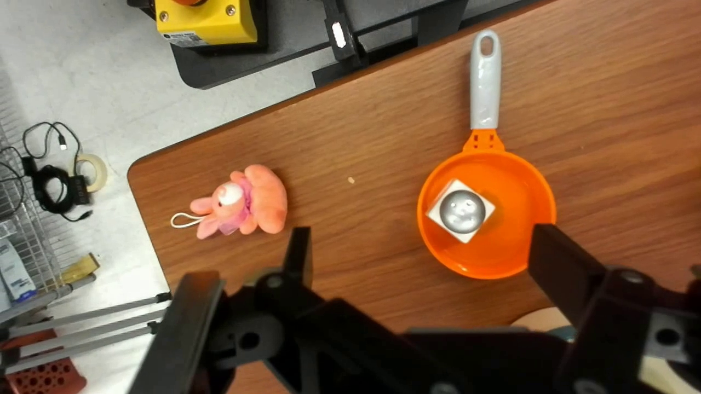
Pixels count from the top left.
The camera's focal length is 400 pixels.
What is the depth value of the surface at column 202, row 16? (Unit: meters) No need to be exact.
0.31 m
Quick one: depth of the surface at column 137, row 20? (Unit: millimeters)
1078 mm
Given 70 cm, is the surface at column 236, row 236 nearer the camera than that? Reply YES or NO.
YES
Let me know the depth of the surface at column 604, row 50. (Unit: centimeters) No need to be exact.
28 cm
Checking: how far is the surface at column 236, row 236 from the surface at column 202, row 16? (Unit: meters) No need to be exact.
0.18 m
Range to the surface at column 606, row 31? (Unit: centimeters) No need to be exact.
27 cm
